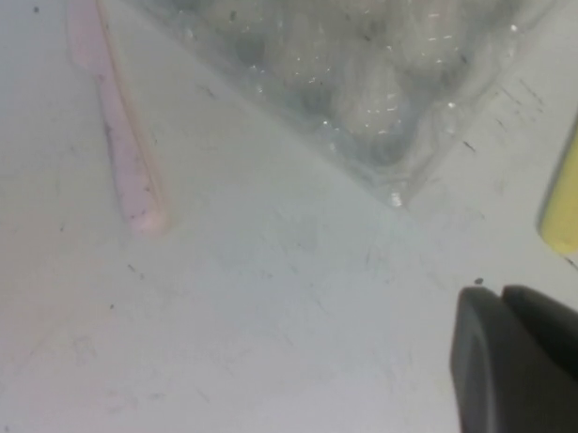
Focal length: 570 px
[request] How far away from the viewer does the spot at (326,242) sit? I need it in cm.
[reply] 32.3 centimeters
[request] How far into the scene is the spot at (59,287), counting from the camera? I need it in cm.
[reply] 34.0 centimeters
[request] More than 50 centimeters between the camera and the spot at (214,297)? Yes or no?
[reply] No
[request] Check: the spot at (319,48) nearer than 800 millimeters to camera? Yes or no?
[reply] Yes
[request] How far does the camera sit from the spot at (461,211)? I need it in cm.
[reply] 31.5 centimeters
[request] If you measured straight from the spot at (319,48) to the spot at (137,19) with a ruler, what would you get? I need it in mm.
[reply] 113 millimeters
